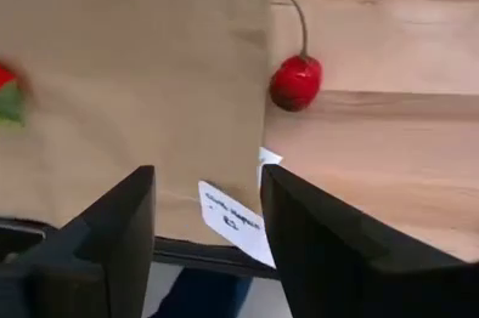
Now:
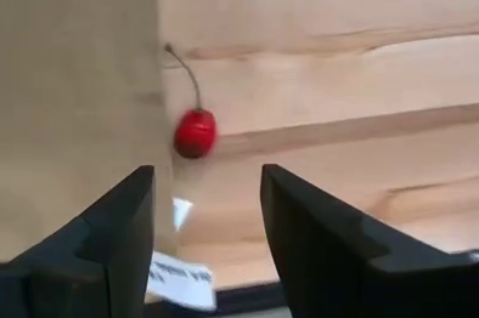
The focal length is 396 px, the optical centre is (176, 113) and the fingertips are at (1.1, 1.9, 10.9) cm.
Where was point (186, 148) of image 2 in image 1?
[281, 97]
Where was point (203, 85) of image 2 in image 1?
[313, 29]
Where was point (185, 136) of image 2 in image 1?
[282, 84]
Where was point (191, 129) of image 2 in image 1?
[291, 77]
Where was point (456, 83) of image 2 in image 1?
out of view
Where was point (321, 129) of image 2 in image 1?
[460, 102]
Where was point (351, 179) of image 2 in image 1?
out of view
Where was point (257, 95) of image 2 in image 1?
[382, 48]
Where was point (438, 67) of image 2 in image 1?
out of view
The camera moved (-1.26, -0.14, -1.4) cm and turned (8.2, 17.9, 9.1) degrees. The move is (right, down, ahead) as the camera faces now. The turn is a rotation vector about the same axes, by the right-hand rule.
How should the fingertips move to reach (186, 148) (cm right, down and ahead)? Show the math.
In image 1: (281, 97)
Lens distortion: small
Corrected for the turn = (281, 97) rotated by (-8.2, -17.9, -9.1) degrees = (156, 147)
Parallax in x = 156 - 186 = -30 px
Pixels from centre = 156 - 176 = -20 px
Depth = (focal length × move right - pixels from centre × move ahead) / parallax = (396 × (-1.26) - (-20) × (-1.4)) / (-30) = (-498.96 - 28) / (-30) = -526.96 / (-30) = 17.6 cm
Right of the camera = (x - centre x) × depth / focal length = (186 - 176) × 17.6 / 396 = 0.4 cm
Down from the camera = (y - centre y) × depth / focal length = (148 - 113) × 17.6 / 396 = 1.6 cm
From the fingertips = (right, down, depth) - fingertips = (0.4, 1.6, 17.6) - (1.1, 1.9, 10.9) = (-0.7, -0.3, 6.7) cm
Between the fingers? no
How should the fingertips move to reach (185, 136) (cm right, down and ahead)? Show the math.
In image 1: (282, 84)
Lens distortion: small
Corrected for the turn = (282, 84) rotated by (-8.2, -17.9, -9.1) degrees = (155, 135)
Parallax in x = 155 - 185 = -30 px
Pixels from centre = 155 - 176 = -21 px
Depth = (focal length × move right - pixels from centre × move ahead) / parallax = (396 × (-1.26) - (-21) × (-1.4)) / (-30) = (-498.96 - 29.4) / (-30) = -528.36 / (-30) = 17.6 cm
Right of the camera = (x - centre x) × depth / focal length = (185 - 176) × 17.6 / 396 = 0.4 cm
Down from the camera = (y - centre y) × depth / focal length = (136 - 113) × 17.6 / 396 = 1.0 cm
From the fingertips = (right, down, depth) - fingertips = (0.4, 1.0, 17.6) - (1.1, 1.9, 10.9) = (-0.7, -0.9, 6.7) cm
Between the fingers? no
